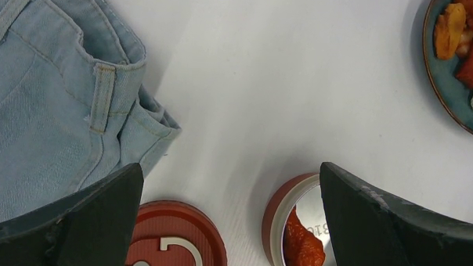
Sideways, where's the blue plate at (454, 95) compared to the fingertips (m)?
0.257 meters right, roughly.

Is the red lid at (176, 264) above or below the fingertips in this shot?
In the shot, the red lid at (176, 264) is below the fingertips.

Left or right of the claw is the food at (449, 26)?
Right, I think.

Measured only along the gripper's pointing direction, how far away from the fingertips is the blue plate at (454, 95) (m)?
Something like 0.170 meters.

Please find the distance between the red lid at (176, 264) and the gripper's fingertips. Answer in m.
That's about 0.160 meters.

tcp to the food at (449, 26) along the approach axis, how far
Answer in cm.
I'd say 22.1 centimeters.

